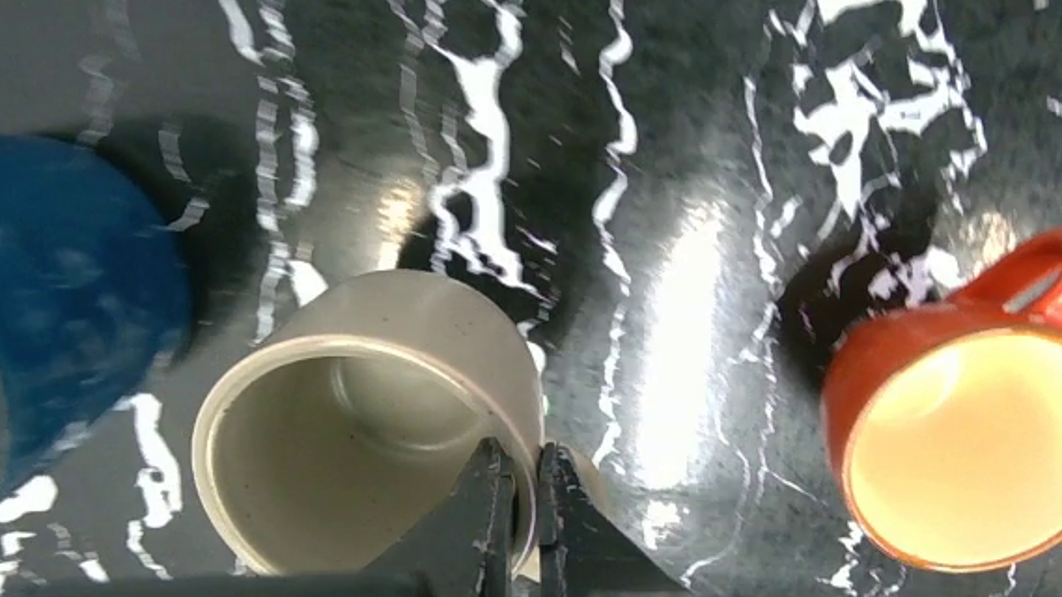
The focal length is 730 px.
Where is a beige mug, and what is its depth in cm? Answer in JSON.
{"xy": [372, 444], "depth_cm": 18.1}
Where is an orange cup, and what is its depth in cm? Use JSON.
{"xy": [978, 444], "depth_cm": 18.4}
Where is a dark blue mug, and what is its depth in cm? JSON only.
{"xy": [45, 314], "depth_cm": 15.8}
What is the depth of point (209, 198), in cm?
21.2
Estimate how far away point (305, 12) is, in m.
0.193
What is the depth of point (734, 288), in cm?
21.2
